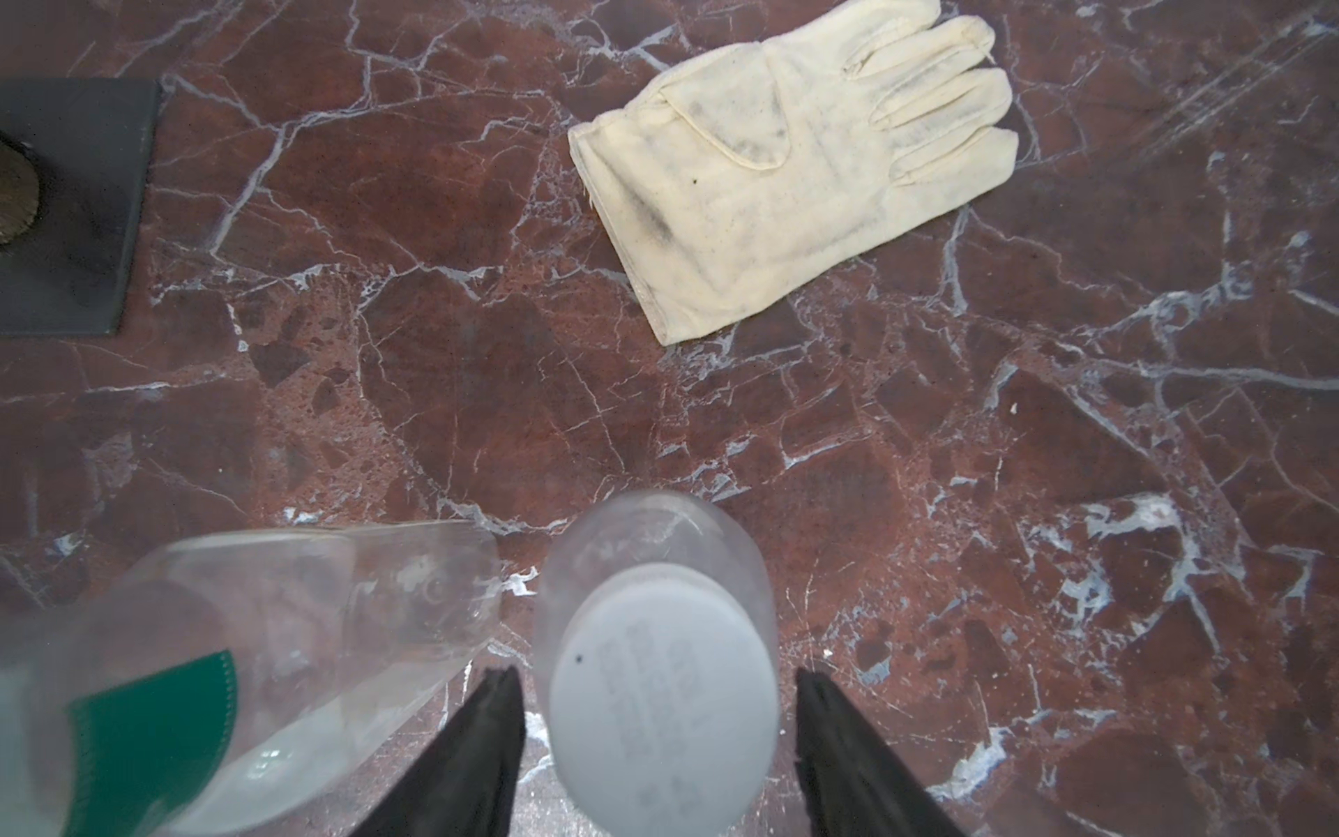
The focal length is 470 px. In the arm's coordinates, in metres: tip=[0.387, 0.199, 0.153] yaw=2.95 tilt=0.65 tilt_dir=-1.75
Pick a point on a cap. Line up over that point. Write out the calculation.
Cap: pixel (662, 724)
Going straight down, the gripper lands at: (657, 691)
Offset right in the picture ≈ 0.001 m
Offset up in the picture ≈ 0.000 m
Picture right, in the arm's axes = (cos(yaw), sin(yaw)) = (cos(2.95), sin(2.95)) = (-0.982, 0.190)
Picture up, in the arm's axes = (-sin(yaw), cos(yaw)) = (-0.190, -0.982)
Move = offset right × picture right + offset up × picture up = 0.001 × (-0.982, 0.190) + 0.000 × (-0.190, -0.982) = (-0.001, 0.000) m
Goal = tip + move = (0.387, 0.199) + (-0.001, 0.000) = (0.386, 0.199) m
Length of the move = √((-0.001)² + 0.000²) = 0.001 m
Lined up before moving (within 0.02 m)? 0.001 < 0.02, so yes
